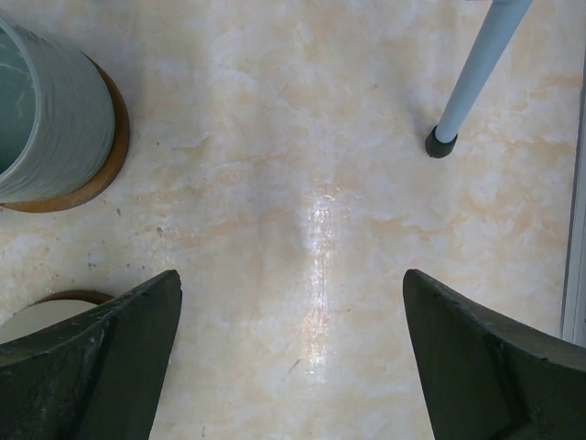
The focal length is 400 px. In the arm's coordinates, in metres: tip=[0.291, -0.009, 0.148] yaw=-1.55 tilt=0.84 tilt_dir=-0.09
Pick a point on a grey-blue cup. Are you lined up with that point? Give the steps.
Grey-blue cup: at (15, 110)
Going straight down, the gripper lands at: (271, 245)
Offset right in the picture ≈ -0.160 m
Offset up in the picture ≈ 0.085 m
Picture right, in the arm's axes = (cos(yaw), sin(yaw)) = (cos(-1.55), sin(-1.55)) = (0.021, -1.000)
Picture up, in the arm's axes = (-sin(yaw), cos(yaw)) = (1.000, 0.021)
Move = offset right × picture right + offset up × picture up = -0.160 × (0.021, -1.000) + 0.085 × (1.000, 0.021) = (0.082, 0.162) m
Target = tip + move = (0.291, -0.009) + (0.082, 0.162) = (0.373, 0.153) m
Length of the move = √(0.082² + 0.162²) = 0.182 m
Lined up (within 0.02 m)? 0.182 ≥ 0.02, so no
